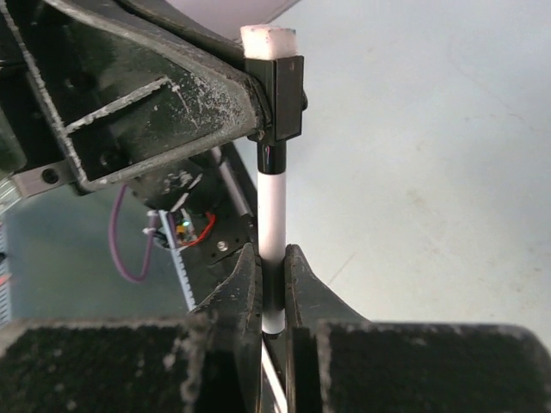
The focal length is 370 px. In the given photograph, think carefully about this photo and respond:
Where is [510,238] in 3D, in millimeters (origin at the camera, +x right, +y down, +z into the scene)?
(241, 33, 375)

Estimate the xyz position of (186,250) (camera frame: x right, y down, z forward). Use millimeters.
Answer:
(-127, 63, 531)

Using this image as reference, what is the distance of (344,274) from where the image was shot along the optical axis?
431mm

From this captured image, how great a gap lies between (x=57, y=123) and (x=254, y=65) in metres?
0.08

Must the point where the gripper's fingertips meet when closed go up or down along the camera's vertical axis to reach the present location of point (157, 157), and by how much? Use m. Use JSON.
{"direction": "up", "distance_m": 0.035}

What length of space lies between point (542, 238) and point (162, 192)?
1.311ft

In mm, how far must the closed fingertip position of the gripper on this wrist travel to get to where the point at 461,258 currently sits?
311

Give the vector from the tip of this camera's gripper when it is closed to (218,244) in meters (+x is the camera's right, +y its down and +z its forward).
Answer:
(-0.078, 0.034, 0.356)

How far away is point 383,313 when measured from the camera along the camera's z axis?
40.1cm

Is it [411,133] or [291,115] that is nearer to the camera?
[291,115]

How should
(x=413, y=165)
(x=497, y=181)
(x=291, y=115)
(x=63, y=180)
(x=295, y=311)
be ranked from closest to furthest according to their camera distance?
(x=295, y=311), (x=291, y=115), (x=63, y=180), (x=497, y=181), (x=413, y=165)

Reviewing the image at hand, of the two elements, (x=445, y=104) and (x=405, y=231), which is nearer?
(x=405, y=231)

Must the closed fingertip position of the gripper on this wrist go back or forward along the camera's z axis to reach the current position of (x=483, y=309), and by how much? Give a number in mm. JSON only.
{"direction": "forward", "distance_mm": 215}

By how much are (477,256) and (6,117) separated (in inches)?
15.93

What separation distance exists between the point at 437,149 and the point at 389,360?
44.9 cm

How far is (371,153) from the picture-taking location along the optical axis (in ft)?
1.53

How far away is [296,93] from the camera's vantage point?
4.02 inches

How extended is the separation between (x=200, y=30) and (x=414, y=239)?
14.16 inches

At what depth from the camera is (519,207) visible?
0.38m

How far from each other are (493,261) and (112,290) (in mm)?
512

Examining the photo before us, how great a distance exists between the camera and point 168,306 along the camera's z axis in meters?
0.51

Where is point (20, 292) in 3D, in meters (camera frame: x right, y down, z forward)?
(-0.447, 0.152, 0.645)

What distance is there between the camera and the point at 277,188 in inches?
4.55

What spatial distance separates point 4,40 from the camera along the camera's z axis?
0.410 feet

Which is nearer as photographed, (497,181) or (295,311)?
(295,311)

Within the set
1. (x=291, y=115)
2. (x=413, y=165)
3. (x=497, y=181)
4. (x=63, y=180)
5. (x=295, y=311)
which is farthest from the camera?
(x=413, y=165)

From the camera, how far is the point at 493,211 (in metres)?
0.39
